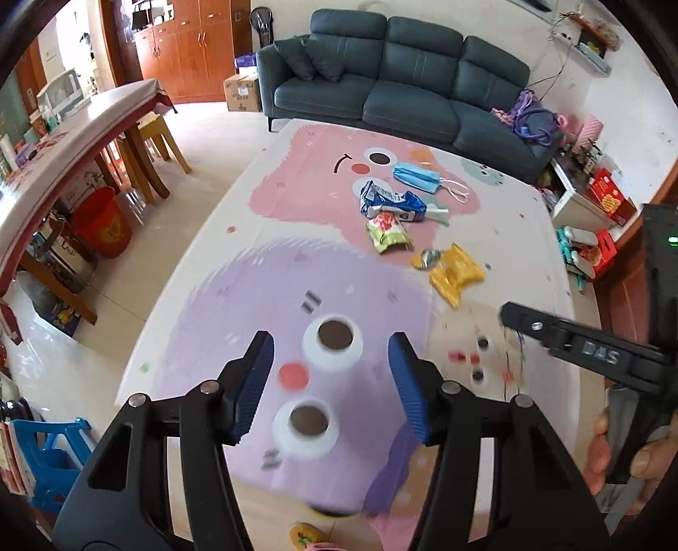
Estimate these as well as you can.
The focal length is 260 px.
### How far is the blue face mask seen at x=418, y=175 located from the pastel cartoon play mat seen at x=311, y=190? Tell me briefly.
Around 20.7 centimeters, point to point.

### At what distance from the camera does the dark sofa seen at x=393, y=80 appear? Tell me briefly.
176.0 centimeters or so.

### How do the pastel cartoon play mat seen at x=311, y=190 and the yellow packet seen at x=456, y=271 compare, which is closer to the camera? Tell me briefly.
The yellow packet, by the look of it.

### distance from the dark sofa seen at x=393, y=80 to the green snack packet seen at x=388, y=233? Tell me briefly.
Roughly 210.1 centimeters.

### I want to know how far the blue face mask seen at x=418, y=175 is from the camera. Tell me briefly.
Maybe 46.3 centimeters.

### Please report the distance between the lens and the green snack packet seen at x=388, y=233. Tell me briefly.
I'd estimate 38.1 centimeters.

